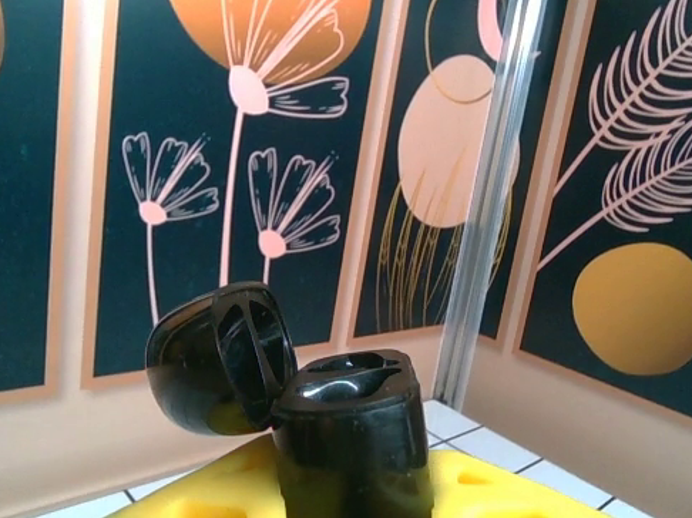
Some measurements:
Q: Is the open black case @ [348, 454] more distant from the camera than 2.9 cm?
1: Yes 2: No
A: 1
Q: ok so the point at [57, 367] and the point at [452, 278], which one is further away from the camera in this shot
1: the point at [57, 367] 2: the point at [452, 278]
A: 2
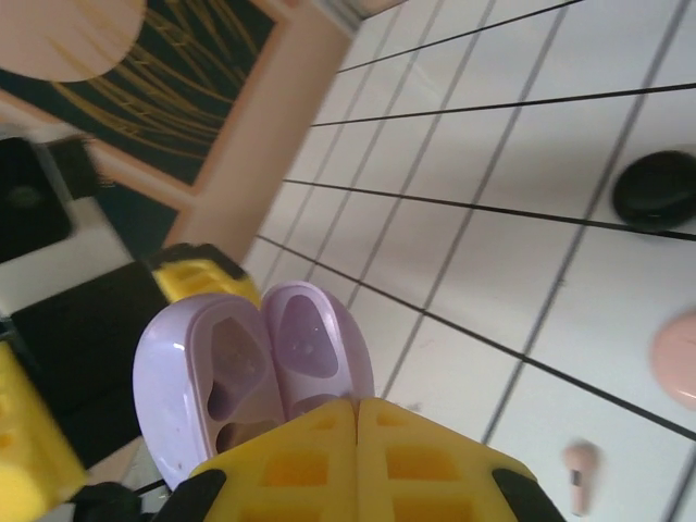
Q: Is the lilac charging case @ [257, 360] more distant from the camera than 15 cm?
1: No 2: Yes
A: 1
Q: ok so the point at [154, 59] and the black case @ [651, 188], which one is further away from the camera in this shot
1: the black case @ [651, 188] 2: the point at [154, 59]
A: 2
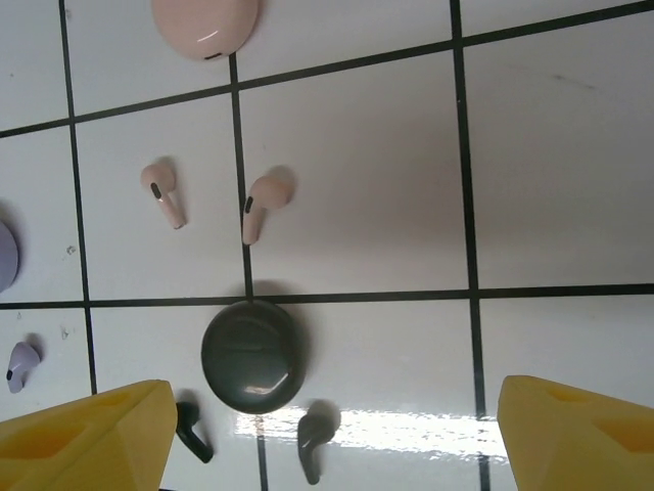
Q: Is the counter @ [552, 153] more distant from the camera than 7 cm?
1: No 2: Yes
A: 2
Q: ok so the point at [195, 31] and the point at [186, 347], which one is further away from the camera in this shot
1: the point at [186, 347] 2: the point at [195, 31]
A: 1
